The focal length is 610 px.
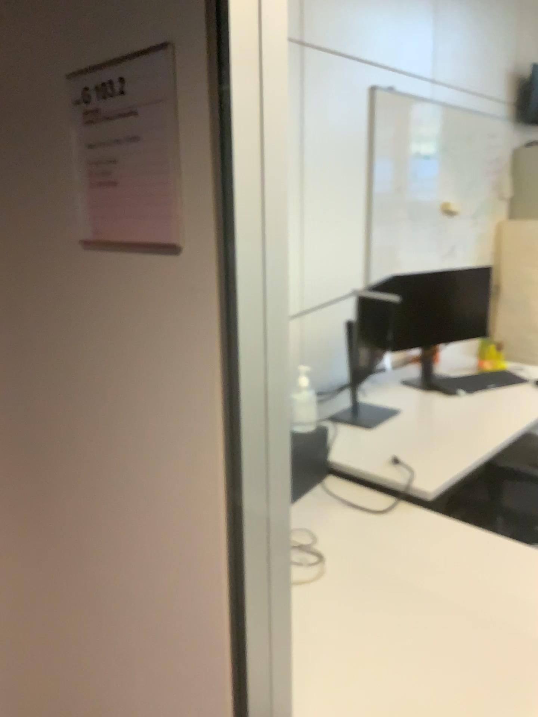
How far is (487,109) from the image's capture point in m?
1.89

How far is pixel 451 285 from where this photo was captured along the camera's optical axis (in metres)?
2.10

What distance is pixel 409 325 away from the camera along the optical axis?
7.41ft

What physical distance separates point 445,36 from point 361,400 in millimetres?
1349

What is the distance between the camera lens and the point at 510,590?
4.24 feet

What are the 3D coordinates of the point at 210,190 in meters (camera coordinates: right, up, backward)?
(-0.06, 0.17, -0.65)

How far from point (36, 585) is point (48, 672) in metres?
0.17

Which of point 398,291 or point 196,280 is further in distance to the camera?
point 398,291

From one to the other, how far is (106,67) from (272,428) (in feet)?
1.57

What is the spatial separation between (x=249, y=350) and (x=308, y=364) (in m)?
1.78

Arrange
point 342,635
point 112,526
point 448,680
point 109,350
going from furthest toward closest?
point 342,635
point 448,680
point 112,526
point 109,350

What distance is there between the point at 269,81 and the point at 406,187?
1569 millimetres

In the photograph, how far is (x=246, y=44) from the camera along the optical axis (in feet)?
2.05

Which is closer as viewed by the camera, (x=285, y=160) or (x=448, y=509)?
(x=285, y=160)

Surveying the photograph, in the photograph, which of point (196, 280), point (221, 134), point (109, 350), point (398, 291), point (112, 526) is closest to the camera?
point (221, 134)

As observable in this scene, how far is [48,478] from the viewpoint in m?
1.03

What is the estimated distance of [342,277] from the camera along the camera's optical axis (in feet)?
8.04

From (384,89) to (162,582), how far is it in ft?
6.17

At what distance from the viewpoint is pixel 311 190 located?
7.84 ft

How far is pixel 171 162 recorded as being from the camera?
678 mm

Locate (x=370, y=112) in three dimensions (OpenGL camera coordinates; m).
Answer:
(0.37, 0.86, -2.20)

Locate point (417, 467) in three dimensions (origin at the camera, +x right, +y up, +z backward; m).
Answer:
(0.46, -0.36, -1.86)

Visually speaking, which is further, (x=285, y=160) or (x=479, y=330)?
(x=479, y=330)
